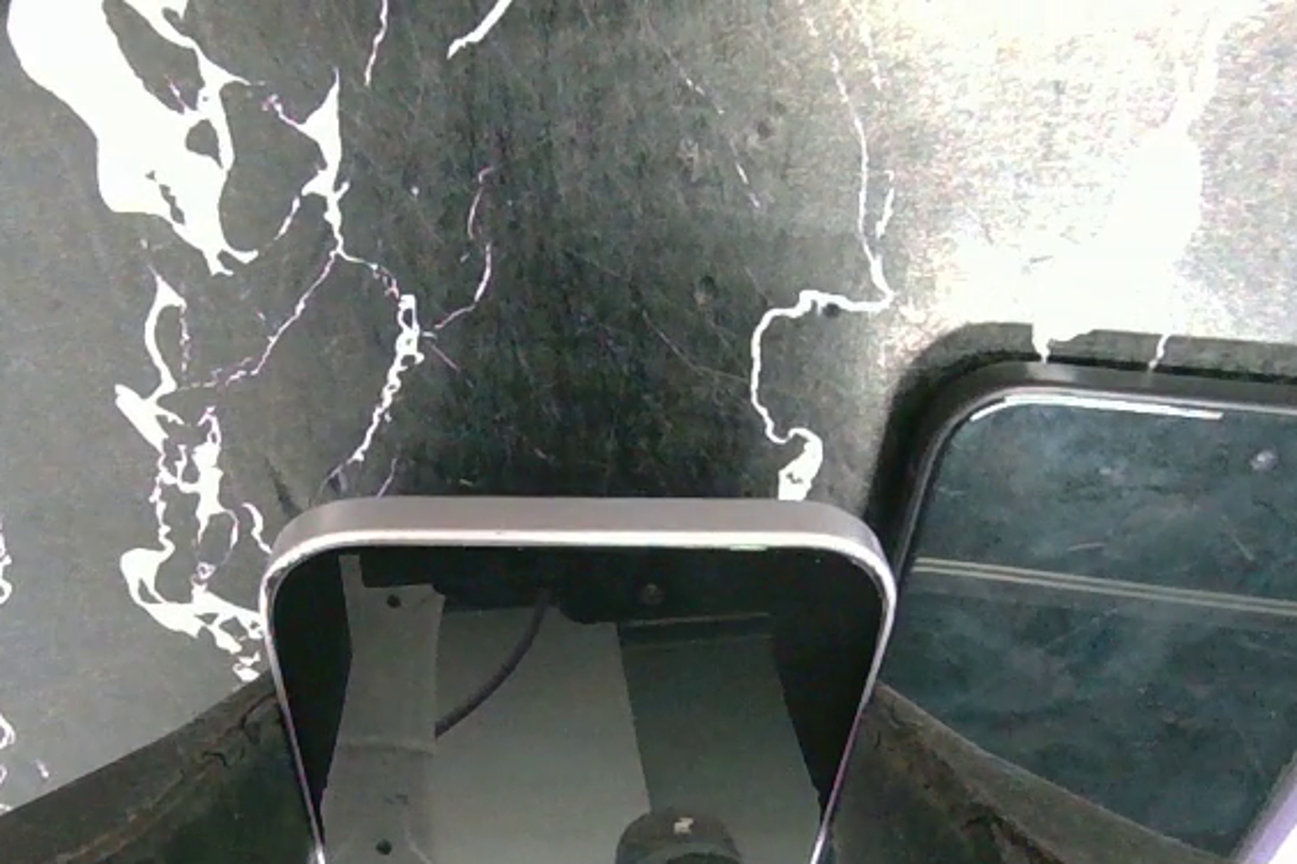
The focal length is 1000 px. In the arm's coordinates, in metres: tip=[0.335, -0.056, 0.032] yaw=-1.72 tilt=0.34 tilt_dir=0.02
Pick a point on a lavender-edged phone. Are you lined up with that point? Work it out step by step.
Lavender-edged phone: pixel (579, 763)
Going straight down, the gripper lands at: (576, 681)
Offset right in the picture ≈ 0.002 m
Offset up in the picture ≈ 0.002 m
Picture right, in the arm's axes = (cos(yaw), sin(yaw)) = (cos(-1.72), sin(-1.72)) = (-0.149, -0.989)
Picture up, in the arm's axes = (-sin(yaw), cos(yaw)) = (0.989, -0.149)
Move = offset right * picture right + offset up * picture up = 0.002 * (-0.149, -0.989) + 0.002 * (0.989, -0.149) = (0.002, -0.002) m
Goal = tip + move = (0.335, -0.056) + (0.002, -0.002) = (0.337, -0.058) m
Distance to move = sqrt(0.002^2 + (-0.002)^2) = 0.003 m
Lined up (within 0.02 m)? 0.003 < 0.02, so yes
